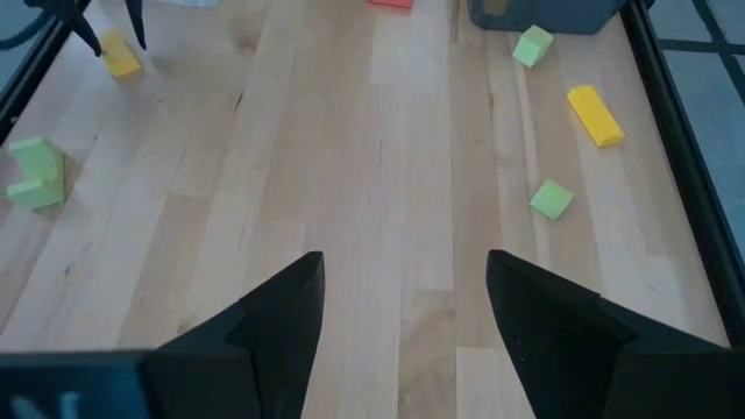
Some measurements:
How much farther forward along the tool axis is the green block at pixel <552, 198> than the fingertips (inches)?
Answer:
10.1
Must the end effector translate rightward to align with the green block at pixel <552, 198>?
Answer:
Yes
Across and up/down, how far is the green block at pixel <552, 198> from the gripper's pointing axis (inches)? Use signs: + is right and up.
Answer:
6.7, -2.6
